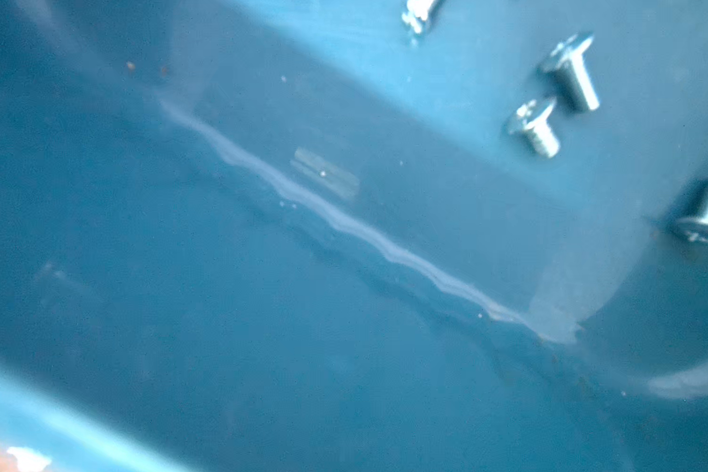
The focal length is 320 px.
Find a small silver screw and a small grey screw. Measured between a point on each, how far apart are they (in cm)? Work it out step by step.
Small silver screw: at (528, 122), depth: about 7.9 cm
Small grey screw: at (563, 63), depth: about 7.7 cm
Difference in the image plane: about 1.5 cm
Depth difference = 7.9 - 7.7 = 0.2 cm
Straight-line distance = sqrt(difference in the image plane^2 + depth difference^2) = sqrt(1.5^2 + 0.2^2) = 1.5 cm
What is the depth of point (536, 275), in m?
0.087
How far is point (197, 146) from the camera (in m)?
0.079
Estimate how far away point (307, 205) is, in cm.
8.2
